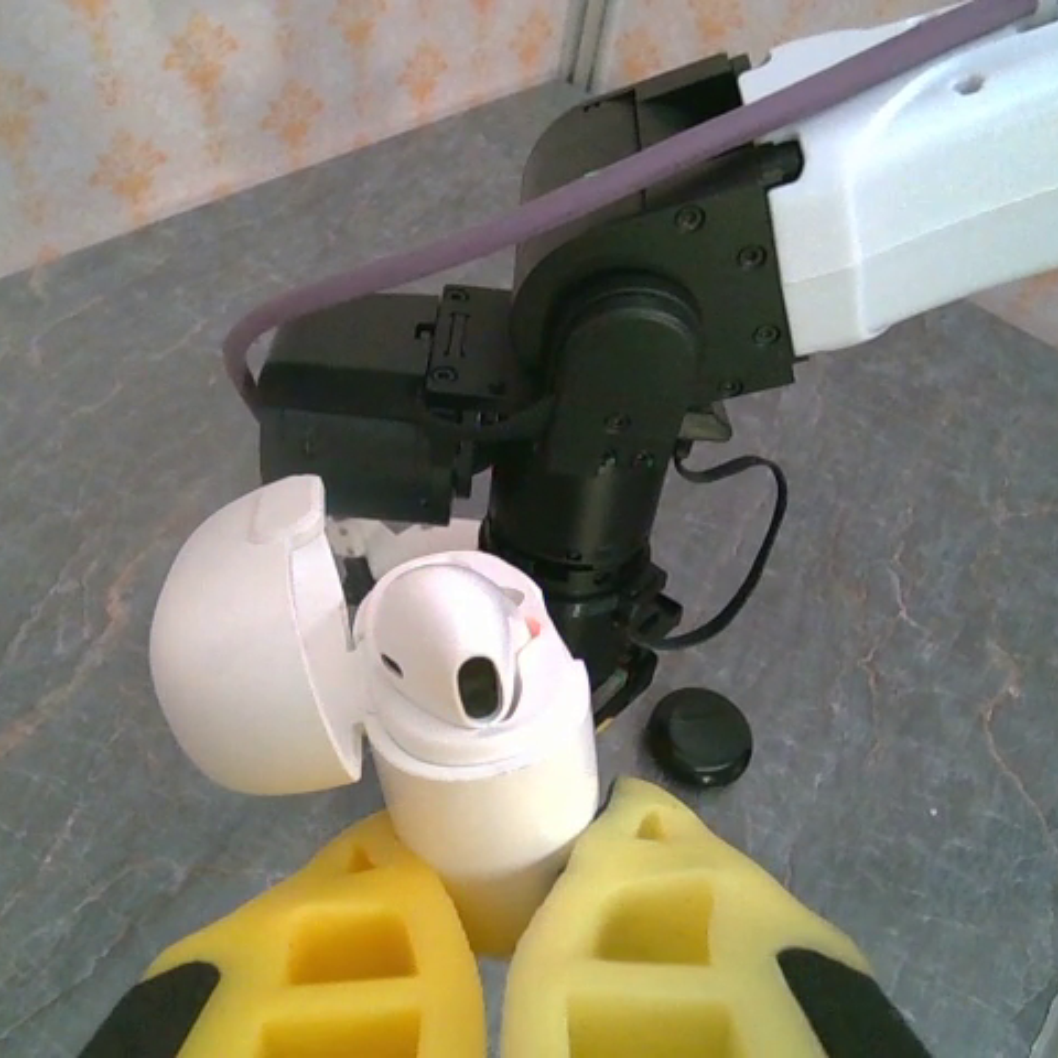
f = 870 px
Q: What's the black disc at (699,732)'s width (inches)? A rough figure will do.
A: about 2 in
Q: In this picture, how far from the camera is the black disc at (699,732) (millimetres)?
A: about 403 mm
